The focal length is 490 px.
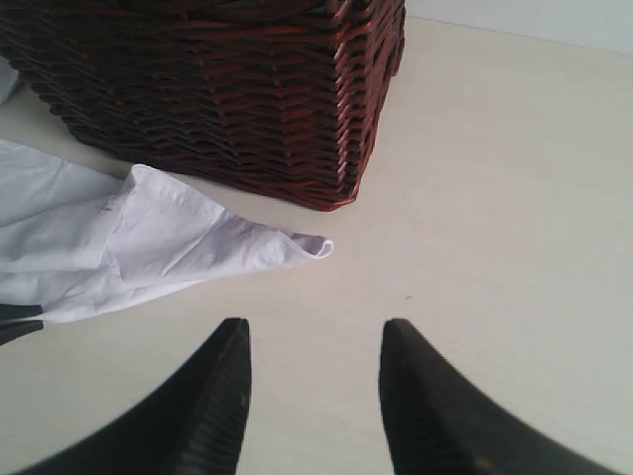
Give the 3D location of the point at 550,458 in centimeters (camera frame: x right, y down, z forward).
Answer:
(3.1, 3.1, 6.4)

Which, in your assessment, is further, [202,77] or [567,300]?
[567,300]

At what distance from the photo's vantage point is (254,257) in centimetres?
41.6

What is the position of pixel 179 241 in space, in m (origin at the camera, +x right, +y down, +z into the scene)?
(-0.118, 0.020, 0.426)

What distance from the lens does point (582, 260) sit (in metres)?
0.398

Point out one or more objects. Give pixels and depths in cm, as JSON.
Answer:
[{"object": "basket", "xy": [219, 89], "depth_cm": 31.1}]

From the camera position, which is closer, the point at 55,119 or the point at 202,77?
the point at 202,77

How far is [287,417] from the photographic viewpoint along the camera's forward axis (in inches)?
14.27

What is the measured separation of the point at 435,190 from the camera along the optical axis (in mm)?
433

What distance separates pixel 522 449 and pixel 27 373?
1.370 feet

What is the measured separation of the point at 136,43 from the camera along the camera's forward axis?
11.27 inches

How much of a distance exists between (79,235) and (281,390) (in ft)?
0.739

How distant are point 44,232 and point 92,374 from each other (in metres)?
0.140

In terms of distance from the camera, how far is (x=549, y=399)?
0.357 metres

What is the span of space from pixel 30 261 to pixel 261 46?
11.81 inches

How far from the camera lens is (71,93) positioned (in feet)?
1.224

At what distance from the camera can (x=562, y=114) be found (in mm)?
460

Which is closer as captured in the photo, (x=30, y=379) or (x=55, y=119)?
(x=30, y=379)
